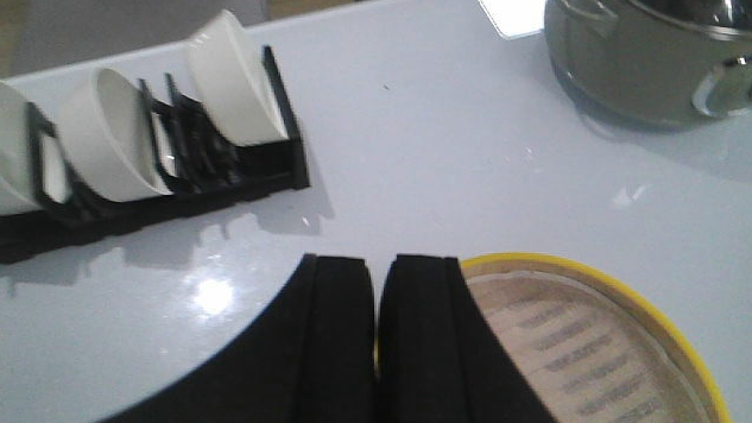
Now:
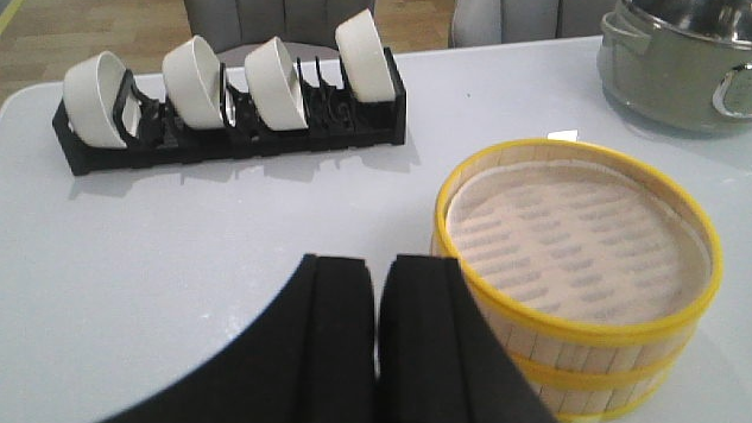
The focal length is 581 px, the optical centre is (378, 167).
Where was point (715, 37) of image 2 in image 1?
[703, 24]
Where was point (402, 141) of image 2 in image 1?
[306, 184]
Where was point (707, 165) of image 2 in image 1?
[679, 174]
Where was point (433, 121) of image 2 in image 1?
[343, 139]
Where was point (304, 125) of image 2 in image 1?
[167, 190]
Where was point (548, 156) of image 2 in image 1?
[502, 269]
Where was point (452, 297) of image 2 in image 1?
on the gripper
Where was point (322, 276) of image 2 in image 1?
on the gripper
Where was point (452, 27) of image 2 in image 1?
out of view
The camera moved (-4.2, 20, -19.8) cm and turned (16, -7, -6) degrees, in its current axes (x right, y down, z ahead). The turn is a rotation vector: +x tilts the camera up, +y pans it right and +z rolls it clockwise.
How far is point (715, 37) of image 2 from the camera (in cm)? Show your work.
Match in image 1: (703, 24)
Lens distortion: small
Corrected for the turn = (703, 24) rotated by (-16, 7, 6) degrees = (801, 225)
Shift in y = 225 - 37 = 188 px
Pixels from centre = 225 - 167 = 58 px
Depth = (focal length * move down - pixels from centre * move ahead) / shift = (581 * 20 - 58 * (-19.8)) / 188 = (11620 - (-1148.4)) / 188 = 12768.4 / 188 = 67.9 cm
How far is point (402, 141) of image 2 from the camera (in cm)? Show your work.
Match in image 1: (306, 184)
Lens distortion: small
Corrected for the turn = (306, 184) rotated by (-16, 7, 6) degrees = (366, 347)
Shift in y = 347 - 141 = 206 px
Pixels from centre = 347 - 167 = 180 px
Depth = (focal length * move down - pixels from centre * move ahead) / shift = (581 * 20 - 180 * (-19.8)) / 206 = (11620 - (-3564)) / 206 = 15184 / 206 = 73.7 cm
